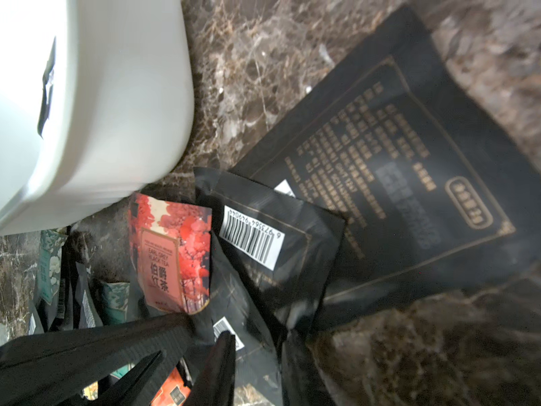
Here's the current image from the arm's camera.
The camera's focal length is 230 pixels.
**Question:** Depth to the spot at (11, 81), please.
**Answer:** 190 mm

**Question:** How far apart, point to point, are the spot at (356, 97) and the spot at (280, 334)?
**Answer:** 94 mm

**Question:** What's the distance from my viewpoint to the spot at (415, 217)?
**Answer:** 78 mm

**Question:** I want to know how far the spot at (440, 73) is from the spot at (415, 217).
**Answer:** 42 mm

